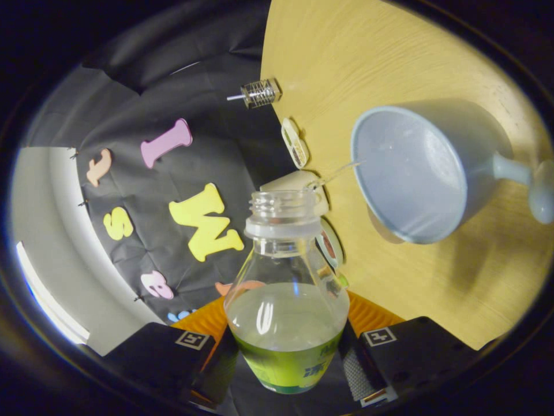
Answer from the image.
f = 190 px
Q: What's the camera depth reading for the table at pixel (x=422, y=289)?
A: 20.4 cm from the camera.
Q: What's the camera depth reading for the point at (x=395, y=92)?
A: 13.6 cm from the camera.
Q: What's the camera depth reading for the point at (x=280, y=171)?
A: 72.8 cm from the camera.
Q: What's the camera depth reading for the point at (x=415, y=259)?
A: 22.1 cm from the camera.
Q: What's the camera depth reading for the point at (x=273, y=85)?
A: 41.6 cm from the camera.
